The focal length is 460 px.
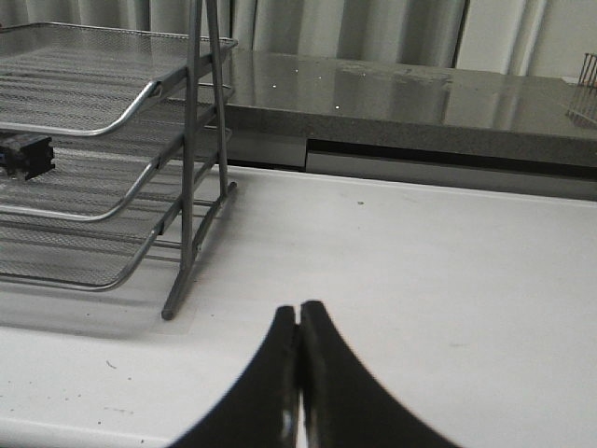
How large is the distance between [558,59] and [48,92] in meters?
1.151

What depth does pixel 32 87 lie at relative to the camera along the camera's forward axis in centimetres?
41.6

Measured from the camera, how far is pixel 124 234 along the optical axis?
1.571 feet

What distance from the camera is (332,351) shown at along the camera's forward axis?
3.44 inches

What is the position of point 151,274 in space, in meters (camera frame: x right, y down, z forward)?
(-0.138, 0.059, 0.443)

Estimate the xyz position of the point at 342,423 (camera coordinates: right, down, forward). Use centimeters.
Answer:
(0.7, 3.0, 6.5)

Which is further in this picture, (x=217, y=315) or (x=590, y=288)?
(x=590, y=288)

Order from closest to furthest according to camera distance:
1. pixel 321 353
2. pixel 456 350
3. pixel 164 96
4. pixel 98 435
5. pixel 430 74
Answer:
pixel 321 353 → pixel 98 435 → pixel 164 96 → pixel 456 350 → pixel 430 74

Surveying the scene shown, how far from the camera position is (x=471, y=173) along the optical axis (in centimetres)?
68.8

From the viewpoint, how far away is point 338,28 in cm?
114.2

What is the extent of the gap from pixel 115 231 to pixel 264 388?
1.452 feet

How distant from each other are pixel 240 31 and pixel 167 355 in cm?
100.3

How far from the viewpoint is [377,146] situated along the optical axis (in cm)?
69.8

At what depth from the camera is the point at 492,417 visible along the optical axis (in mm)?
324

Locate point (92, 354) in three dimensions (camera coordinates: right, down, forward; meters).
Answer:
(-0.152, 0.106, 0.348)

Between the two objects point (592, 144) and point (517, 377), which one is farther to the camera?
point (592, 144)

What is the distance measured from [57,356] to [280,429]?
339 millimetres

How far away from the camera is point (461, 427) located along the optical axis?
0.316 meters

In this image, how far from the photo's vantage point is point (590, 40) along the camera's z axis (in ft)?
3.619

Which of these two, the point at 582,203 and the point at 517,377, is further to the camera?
the point at 582,203

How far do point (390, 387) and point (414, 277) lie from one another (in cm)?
15.6

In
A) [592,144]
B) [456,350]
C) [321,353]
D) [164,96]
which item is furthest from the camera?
[592,144]

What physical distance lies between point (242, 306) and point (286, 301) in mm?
42
